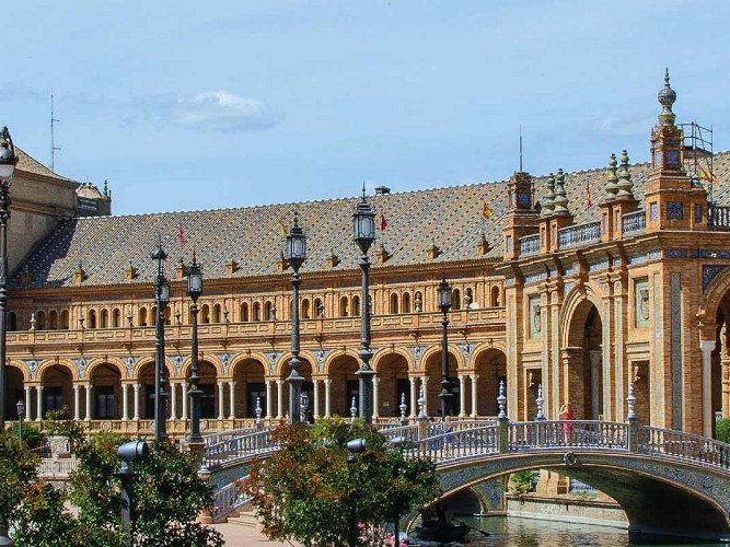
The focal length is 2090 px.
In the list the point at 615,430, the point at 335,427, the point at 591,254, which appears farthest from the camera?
the point at 591,254

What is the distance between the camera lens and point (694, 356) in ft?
207

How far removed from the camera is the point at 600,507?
6792cm

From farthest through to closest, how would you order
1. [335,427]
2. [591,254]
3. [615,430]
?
[591,254]
[615,430]
[335,427]

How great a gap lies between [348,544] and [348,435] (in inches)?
113

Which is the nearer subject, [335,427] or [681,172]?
[335,427]

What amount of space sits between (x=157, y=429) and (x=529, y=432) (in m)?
10.1

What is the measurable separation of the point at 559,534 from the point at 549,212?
14456 mm

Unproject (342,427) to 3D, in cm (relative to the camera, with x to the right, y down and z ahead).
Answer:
(-49, 327, 4441)

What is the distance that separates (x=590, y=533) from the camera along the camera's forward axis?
64.5 metres

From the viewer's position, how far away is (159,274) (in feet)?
191

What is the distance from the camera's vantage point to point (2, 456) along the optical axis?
40.6 m

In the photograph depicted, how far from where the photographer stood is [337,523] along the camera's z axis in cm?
4197

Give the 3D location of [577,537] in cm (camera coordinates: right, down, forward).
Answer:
(638, 794, 6270)

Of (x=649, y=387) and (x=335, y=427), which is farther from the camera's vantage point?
(x=649, y=387)

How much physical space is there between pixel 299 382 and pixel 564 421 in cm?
769

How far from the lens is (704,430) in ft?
207

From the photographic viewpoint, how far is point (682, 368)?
6316 centimetres

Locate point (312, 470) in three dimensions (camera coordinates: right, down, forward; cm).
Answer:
(-107, 401, 4238)

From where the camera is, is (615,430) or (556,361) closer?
(615,430)

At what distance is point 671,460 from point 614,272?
12.1 metres

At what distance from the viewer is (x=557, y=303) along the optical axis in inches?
2878

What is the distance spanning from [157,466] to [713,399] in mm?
33242
